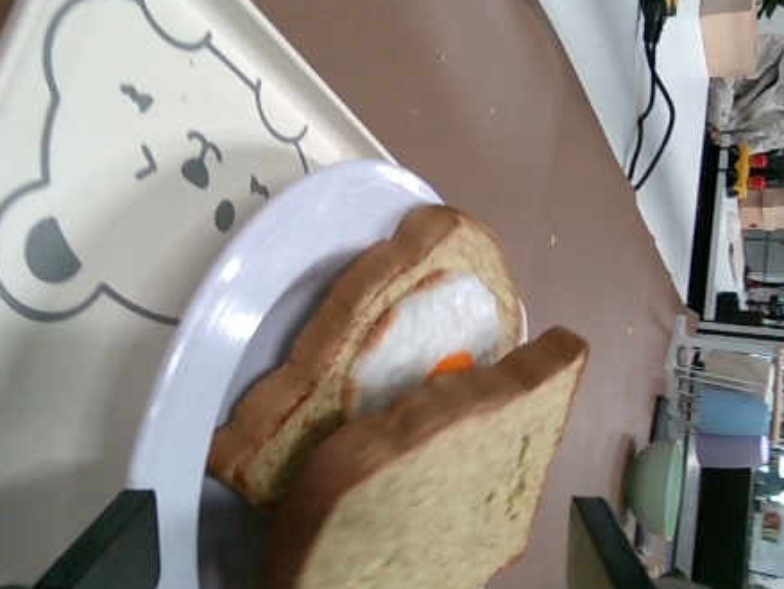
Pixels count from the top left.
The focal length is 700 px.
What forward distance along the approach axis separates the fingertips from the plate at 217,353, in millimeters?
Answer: 25 millimeters
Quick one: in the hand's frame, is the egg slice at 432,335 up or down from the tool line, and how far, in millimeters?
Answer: Up by 30 millimeters
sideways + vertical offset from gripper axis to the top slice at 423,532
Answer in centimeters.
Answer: Right by 1.5 centimeters and down by 3.5 centimeters
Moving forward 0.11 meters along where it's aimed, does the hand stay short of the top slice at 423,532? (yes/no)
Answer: No
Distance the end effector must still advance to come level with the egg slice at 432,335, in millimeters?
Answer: 99 millimeters
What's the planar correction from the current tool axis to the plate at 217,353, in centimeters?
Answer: Left by 4.1 centimeters and up by 3.8 centimeters
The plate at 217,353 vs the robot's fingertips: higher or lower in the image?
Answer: Higher
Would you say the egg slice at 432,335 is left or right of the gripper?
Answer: Right
